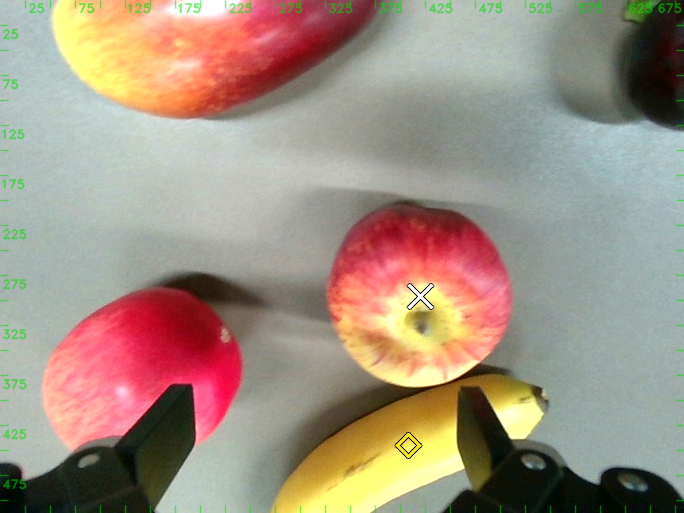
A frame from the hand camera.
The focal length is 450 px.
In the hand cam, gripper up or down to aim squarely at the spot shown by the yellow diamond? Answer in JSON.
{"answer": "down"}

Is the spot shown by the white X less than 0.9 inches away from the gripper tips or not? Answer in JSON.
{"answer": false}

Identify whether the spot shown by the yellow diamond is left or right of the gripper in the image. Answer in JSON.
{"answer": "right"}

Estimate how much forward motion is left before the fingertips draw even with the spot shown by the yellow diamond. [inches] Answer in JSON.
{"answer_in": 2.1}

